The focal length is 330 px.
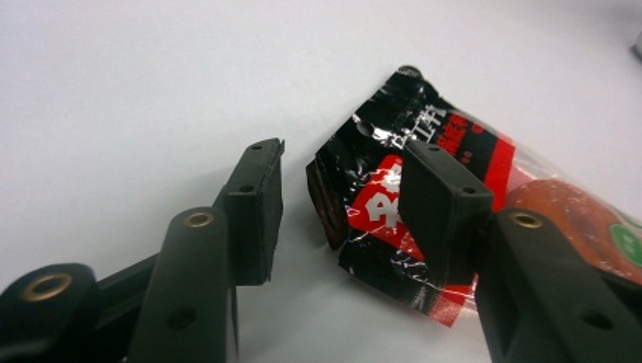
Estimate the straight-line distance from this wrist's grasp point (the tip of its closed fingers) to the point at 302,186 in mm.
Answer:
19

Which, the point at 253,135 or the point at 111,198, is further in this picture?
the point at 253,135

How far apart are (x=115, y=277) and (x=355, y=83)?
132 millimetres

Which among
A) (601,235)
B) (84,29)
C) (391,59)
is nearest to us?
(601,235)

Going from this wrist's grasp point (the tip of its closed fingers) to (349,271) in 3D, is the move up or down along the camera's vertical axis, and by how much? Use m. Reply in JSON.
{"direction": "down", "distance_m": 0.023}

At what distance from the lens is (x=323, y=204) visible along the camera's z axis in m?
0.11

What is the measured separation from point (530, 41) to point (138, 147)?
0.27 m

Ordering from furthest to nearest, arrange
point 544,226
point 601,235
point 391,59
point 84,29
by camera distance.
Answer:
point 391,59 → point 84,29 → point 601,235 → point 544,226

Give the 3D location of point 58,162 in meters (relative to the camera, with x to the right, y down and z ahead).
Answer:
(-0.084, -0.006, 0.105)

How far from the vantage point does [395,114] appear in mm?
132

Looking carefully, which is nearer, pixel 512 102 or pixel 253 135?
pixel 253 135

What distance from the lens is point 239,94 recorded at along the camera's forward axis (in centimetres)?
14.0

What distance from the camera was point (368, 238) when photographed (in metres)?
0.11

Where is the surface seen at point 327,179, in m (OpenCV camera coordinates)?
(0.003, -0.001, 0.114)

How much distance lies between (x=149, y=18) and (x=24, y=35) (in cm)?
4.7

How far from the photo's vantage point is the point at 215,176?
0.12 metres

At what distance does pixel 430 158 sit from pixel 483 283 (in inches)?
1.39

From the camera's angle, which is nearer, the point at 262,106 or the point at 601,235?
the point at 601,235

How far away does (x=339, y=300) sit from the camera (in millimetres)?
104

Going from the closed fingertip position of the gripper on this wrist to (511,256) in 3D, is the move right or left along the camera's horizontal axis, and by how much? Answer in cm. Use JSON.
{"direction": "right", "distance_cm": 2.6}

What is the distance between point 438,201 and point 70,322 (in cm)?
7.6

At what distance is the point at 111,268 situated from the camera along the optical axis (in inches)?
3.64

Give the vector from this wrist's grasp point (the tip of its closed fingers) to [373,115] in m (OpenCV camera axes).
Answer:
(0.011, -0.032, 0.017)

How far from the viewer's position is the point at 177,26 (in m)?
0.15

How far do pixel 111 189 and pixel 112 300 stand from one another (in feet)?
0.18

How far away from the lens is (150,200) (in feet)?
0.35

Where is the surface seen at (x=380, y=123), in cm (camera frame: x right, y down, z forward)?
(2.4, -2.2, 12.7)
